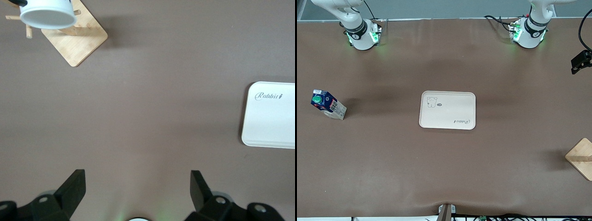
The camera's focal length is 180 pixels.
end effector to the mug at (47, 13) axial: 6.9 inches
up/down move to align with the mug at (47, 13) (tool frame): 8.9 inches up
the mug at (47, 13) side relative to gripper (left/right): left
